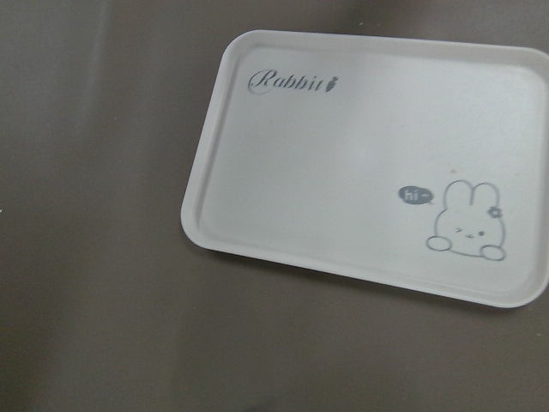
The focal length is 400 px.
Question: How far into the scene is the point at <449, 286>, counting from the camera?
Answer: 12.8 inches

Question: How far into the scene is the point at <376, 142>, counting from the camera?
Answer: 14.6 inches

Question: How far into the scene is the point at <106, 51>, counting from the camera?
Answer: 17.2 inches

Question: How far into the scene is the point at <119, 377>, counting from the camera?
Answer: 14.7 inches

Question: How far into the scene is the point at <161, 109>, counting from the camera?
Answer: 16.2 inches

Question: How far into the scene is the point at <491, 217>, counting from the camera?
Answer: 13.0 inches

